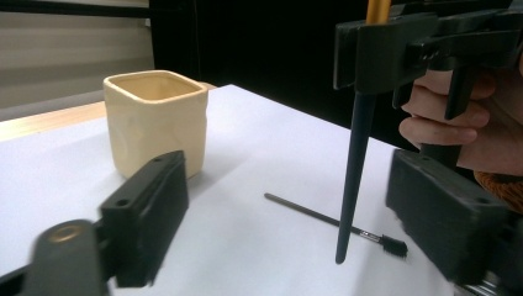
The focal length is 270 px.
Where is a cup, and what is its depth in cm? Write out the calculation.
Location: (144, 137)
Endpoints: (107, 123), (206, 123)
Size in the image = 206 - 107 = 99 px
Actual size ≈ 9.8 cm
Distance = focal length · actual size / size in the image = 270 · 9.8 / 99 = 26.7 cm
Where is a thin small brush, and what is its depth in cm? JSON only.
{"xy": [395, 247], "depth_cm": 28.1}
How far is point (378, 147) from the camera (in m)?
0.490
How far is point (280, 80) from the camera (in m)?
1.109
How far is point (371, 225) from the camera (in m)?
0.309
